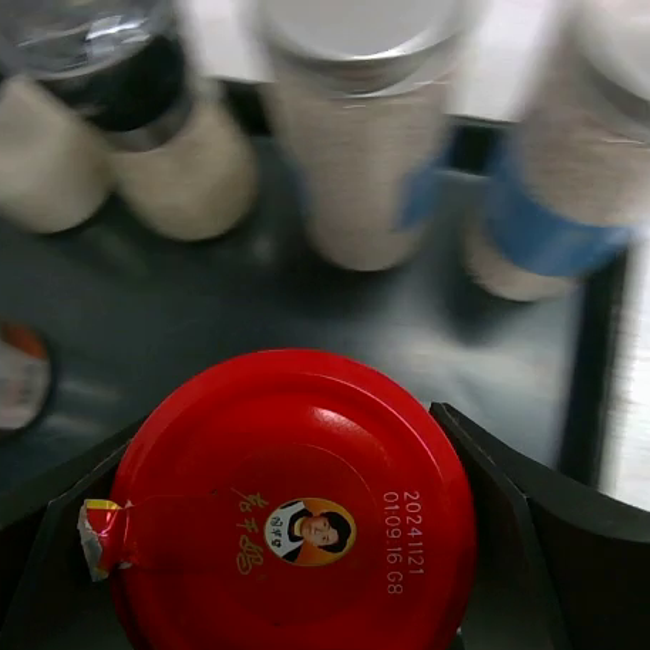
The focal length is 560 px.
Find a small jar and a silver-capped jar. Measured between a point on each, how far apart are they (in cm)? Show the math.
Small jar: pixel (640, 100), depth ≈ 12.3 cm
Silver-capped jar: pixel (356, 98), depth ≈ 14.0 cm
Offset across the image ≈ 6.3 cm
Depth offset = 14.0 − 12.3 = 1.7 cm
Straight-line distance = √(offset across the image² + depth offset²) = √(6.3² + 1.7²) = 6.5 cm
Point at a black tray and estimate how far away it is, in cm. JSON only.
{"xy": [135, 309], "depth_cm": 27.7}
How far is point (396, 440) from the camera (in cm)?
8.9
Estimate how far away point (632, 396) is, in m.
0.25
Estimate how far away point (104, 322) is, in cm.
27.7
